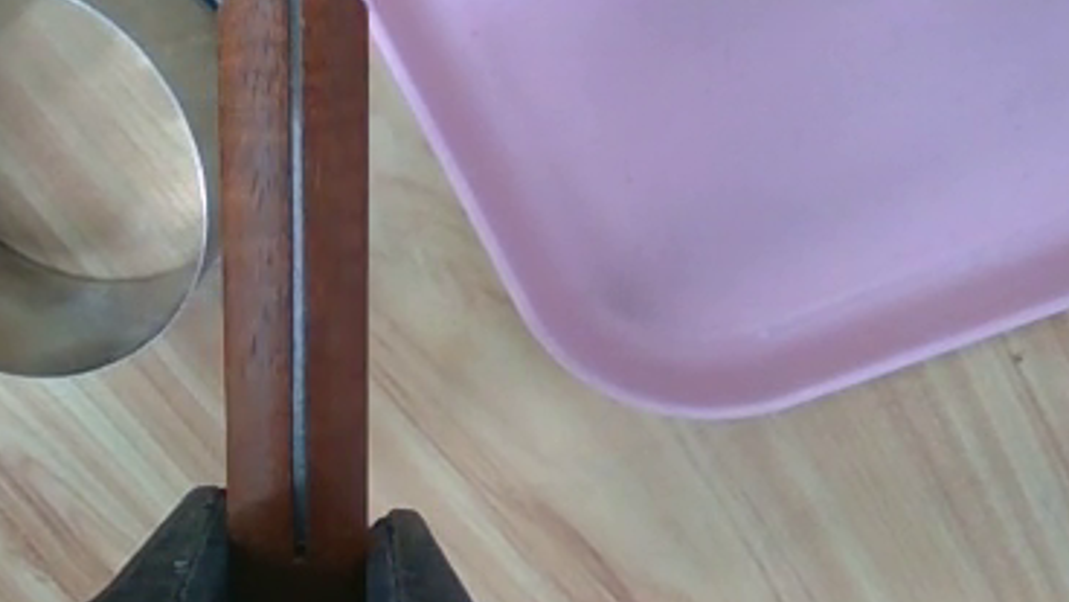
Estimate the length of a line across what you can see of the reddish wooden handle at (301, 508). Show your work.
Real size ≈ 1.3 cm
Edges: (230, 508), (364, 508)
Size in pixels = 364 − 230 = 134 px
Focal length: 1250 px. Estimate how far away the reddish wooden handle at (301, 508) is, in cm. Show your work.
Distance from the camera = focal length × real size ÷ size in pixels = 1250 × 1.3 ÷ 134 = 12.1 cm
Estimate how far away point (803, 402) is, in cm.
21.3
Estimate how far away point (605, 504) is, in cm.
24.2
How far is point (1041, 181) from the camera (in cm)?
19.5
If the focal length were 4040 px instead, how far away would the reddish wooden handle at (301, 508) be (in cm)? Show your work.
Distance from the camera = focal length × real size ÷ size in pixels = 4040 × 1.3 ÷ 134 = 39.2 cm
